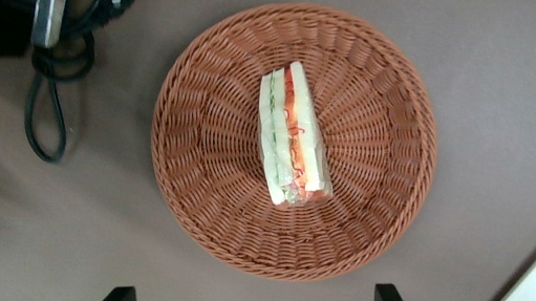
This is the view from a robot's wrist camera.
Question: Is the measured width of the basket at (199, 141) below 70cm?
Answer: Yep

Question: For a robot that picked up the basket at (199, 141), which way would it carry it to reach the sandwich at (293, 136), left or right in the frame?
Answer: Right

